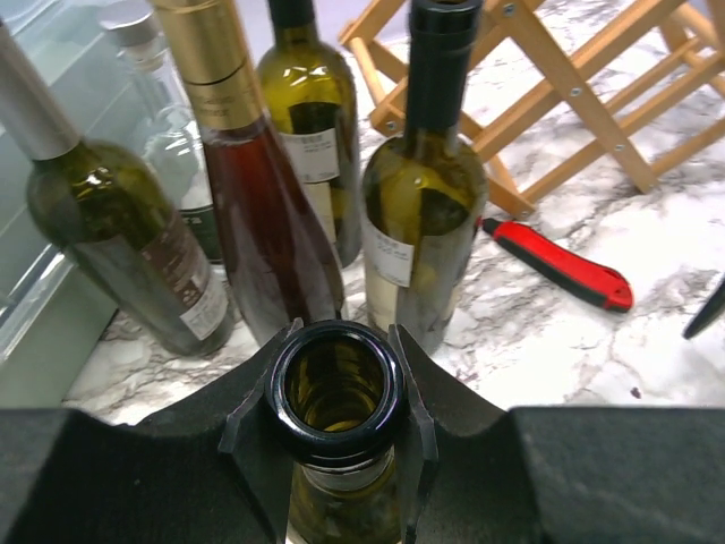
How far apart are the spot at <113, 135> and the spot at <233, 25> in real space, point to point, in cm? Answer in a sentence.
Taking depth into account, the spot at <113, 135> and the spot at <233, 25> are 28.0 centimetres apart.
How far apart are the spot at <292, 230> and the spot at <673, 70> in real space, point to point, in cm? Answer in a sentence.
Taking depth into account, the spot at <292, 230> and the spot at <673, 70> are 52.9 centimetres apart.
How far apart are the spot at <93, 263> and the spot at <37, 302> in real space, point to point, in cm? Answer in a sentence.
Taking depth into account, the spot at <93, 263> and the spot at <37, 302> are 8.3 centimetres apart.
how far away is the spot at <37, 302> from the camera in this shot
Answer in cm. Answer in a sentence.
From where the picture was taken, the spot at <37, 302> is about 31.4 centimetres away.
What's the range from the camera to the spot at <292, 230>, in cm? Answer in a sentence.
The z-distance from the camera to the spot at <292, 230> is 23.3 centimetres.
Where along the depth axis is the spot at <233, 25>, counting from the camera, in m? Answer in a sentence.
Seen from the camera, the spot at <233, 25> lies at a depth of 0.152 metres.
